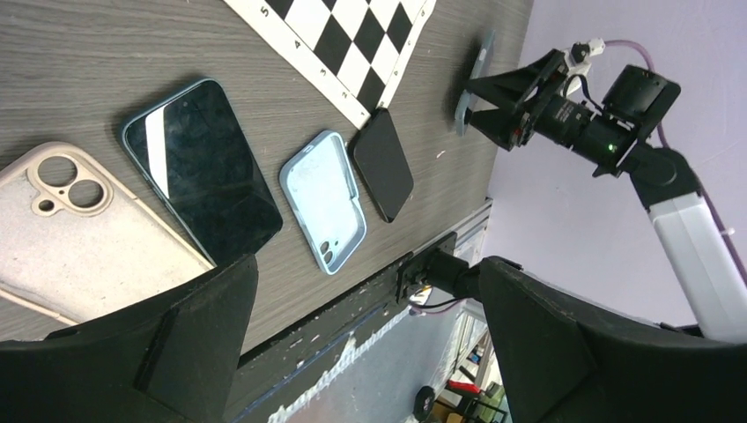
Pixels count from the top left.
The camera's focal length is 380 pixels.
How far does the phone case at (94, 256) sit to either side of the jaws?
Close to 16.1 cm to the left.

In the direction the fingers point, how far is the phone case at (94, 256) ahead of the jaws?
4.2 cm from the fingertips.

